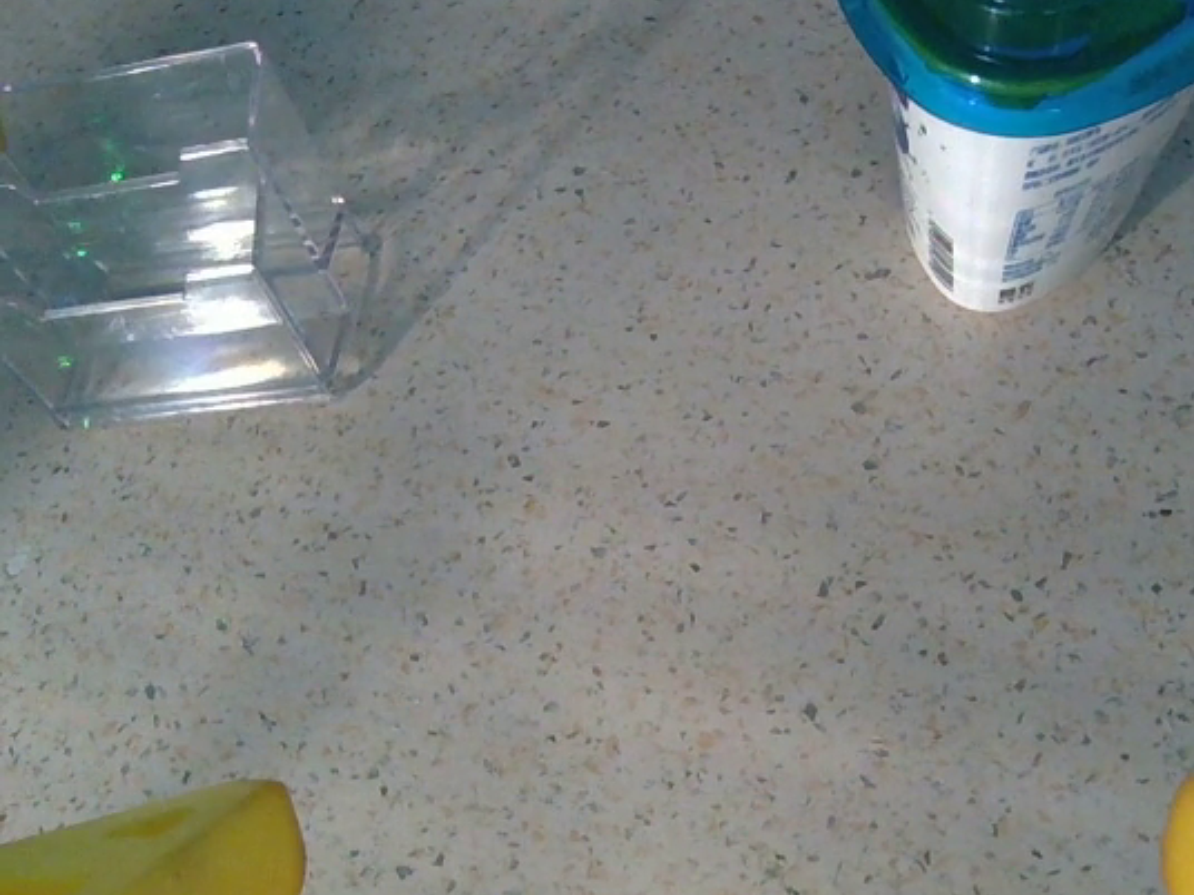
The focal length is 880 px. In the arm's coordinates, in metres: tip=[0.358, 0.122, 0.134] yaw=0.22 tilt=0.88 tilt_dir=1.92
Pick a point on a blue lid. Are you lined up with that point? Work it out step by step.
Blue lid: pixel (1030, 58)
Going straight down, the gripper lands at: (809, 851)
Offset right in the picture ~ 0.052 m
Offset up in the picture ~ 0.128 m
Picture right, in the arm's axes = (cos(yaw), sin(yaw)) = (cos(0.22), sin(0.22)) = (0.976, 0.218)
Picture up, in the arm's axes = (-sin(yaw), cos(yaw)) = (-0.218, 0.976)
Move = offset right * picture right + offset up * picture up = 0.052 * (0.976, 0.218) + 0.128 * (-0.218, 0.976) = (0.023, 0.136) m
New position = tip + move = (0.358, 0.122) + (0.023, 0.136) = (0.381, 0.258) m
Distance to move = sqrt(0.023**2 + 0.136**2) = 0.138 m
Lined up (within 0.02 m)? 0.138 >= 0.02, so no
